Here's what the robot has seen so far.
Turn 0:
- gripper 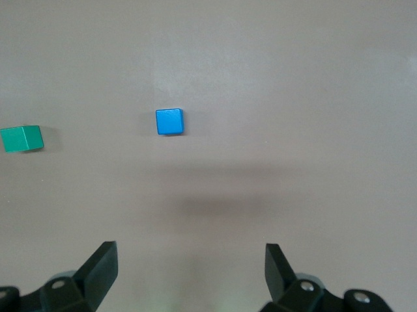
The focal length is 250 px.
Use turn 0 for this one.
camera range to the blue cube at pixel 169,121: 50.8 cm.
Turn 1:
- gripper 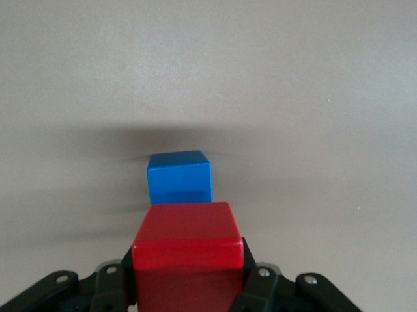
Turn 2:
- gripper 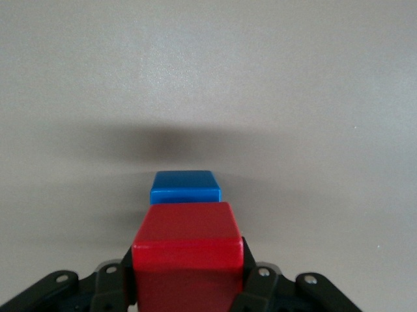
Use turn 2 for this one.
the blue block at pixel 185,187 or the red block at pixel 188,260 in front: The red block.
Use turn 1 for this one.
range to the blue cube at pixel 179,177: 19.4 cm.
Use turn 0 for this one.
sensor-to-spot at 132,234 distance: 59.9 cm.
